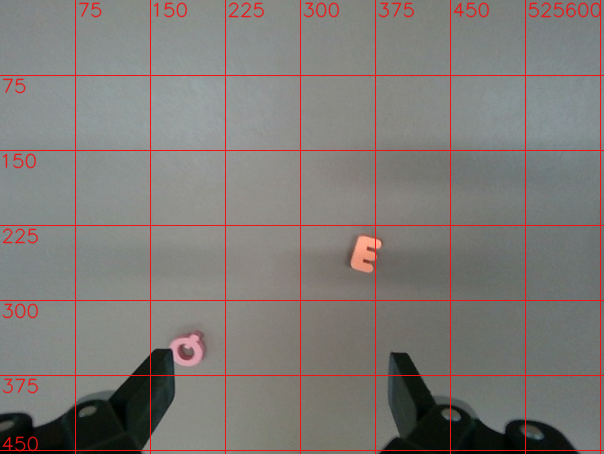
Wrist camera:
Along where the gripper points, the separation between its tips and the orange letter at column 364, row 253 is 16.3cm.
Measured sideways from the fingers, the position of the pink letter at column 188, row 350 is 10.8cm left.
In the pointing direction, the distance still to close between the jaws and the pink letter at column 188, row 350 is 19.9cm.
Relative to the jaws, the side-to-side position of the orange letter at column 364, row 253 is 6.3cm right.
